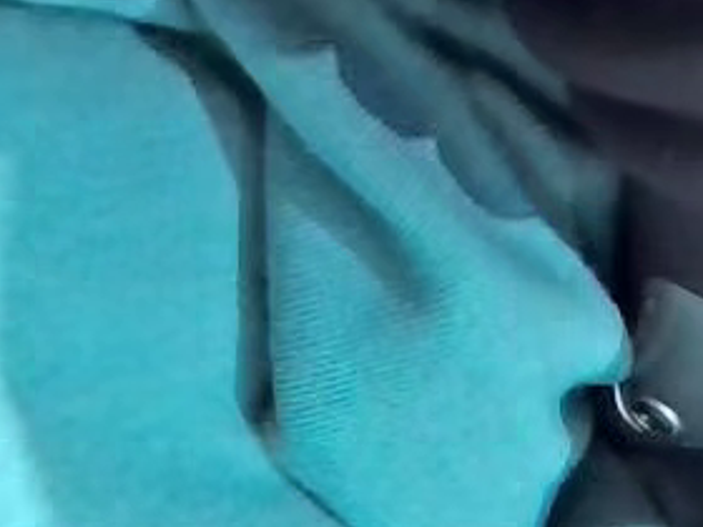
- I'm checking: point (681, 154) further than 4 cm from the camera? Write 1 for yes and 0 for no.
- 1
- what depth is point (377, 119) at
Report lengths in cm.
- About 7.4 cm from the camera.
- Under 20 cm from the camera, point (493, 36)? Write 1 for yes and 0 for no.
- 1
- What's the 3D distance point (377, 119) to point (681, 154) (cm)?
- roughly 3.3 cm
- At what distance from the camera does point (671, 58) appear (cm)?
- Around 7.0 cm.
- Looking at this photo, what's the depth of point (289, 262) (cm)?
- Roughly 7.2 cm.
